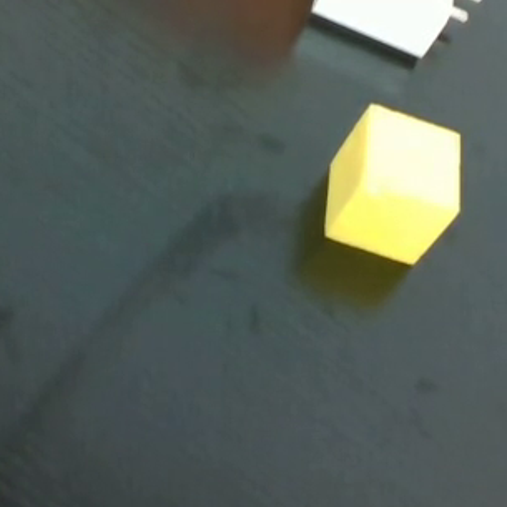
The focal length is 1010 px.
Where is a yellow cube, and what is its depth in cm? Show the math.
Pixel: (396, 168)
Edges: (373, 251), (417, 120)
Apparent size = √((417 − 373)² + (251 − 120)²) = 138 px
True size ≈ 4.9 cm
Depth = focal length × true size / apparent size = 1010 × 4.9 / 138 = 35.9 cm
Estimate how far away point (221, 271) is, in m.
0.337
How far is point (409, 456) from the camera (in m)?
0.320
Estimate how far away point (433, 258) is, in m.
0.373
